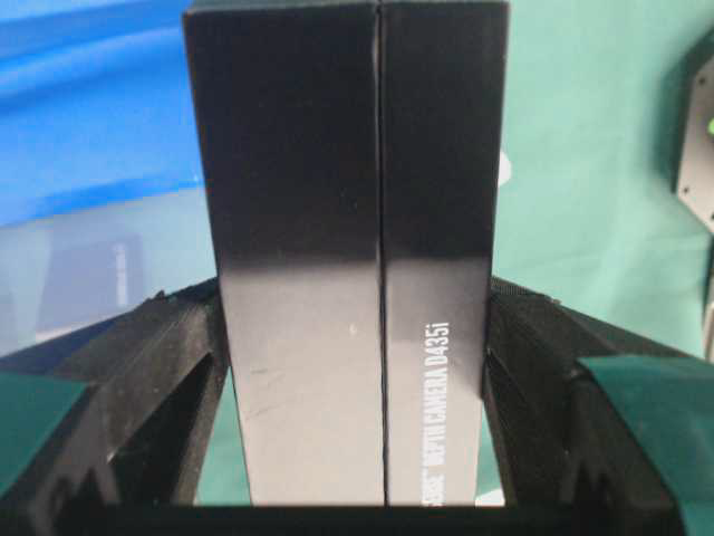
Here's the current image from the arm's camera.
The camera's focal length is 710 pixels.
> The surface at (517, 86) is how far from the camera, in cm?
46.1 centimetres
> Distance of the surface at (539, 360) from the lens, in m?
0.113 metres
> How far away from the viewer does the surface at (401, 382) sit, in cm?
13.9 centimetres
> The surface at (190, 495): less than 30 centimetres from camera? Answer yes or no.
Yes
